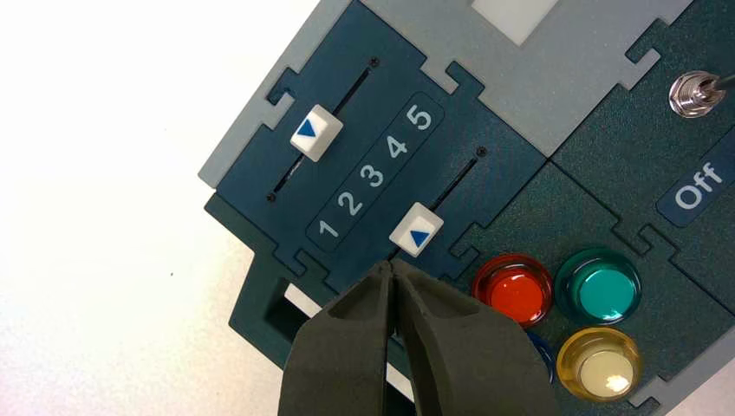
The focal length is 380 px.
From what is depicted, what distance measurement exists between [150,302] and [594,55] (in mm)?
310

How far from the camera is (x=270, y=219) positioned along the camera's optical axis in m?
0.167

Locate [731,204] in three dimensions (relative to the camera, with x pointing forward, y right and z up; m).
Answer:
(0.145, 0.142, 0.002)

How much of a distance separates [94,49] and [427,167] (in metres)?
0.248

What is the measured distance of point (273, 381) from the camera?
277 mm

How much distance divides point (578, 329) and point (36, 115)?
361 mm

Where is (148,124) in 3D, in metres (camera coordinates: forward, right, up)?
(0.256, -0.149, 0.059)

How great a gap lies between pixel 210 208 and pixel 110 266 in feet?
0.542

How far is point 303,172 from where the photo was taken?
0.162 m

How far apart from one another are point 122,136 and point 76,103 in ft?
0.130

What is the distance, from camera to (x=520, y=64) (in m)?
0.147

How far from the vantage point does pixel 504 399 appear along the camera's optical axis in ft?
0.227

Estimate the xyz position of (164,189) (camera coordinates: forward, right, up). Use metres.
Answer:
(0.262, -0.142, 0.014)

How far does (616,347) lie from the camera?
0.153 meters

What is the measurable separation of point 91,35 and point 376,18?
21.8cm

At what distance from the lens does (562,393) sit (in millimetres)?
164

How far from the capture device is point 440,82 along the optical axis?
0.151 m

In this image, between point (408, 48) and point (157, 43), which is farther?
point (157, 43)

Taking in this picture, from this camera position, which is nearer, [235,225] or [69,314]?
[235,225]

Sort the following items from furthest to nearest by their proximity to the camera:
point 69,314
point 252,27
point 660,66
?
point 69,314 → point 252,27 → point 660,66

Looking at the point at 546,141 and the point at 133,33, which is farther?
the point at 133,33

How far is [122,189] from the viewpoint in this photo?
0.871ft

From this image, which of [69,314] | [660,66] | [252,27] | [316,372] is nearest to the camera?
[316,372]
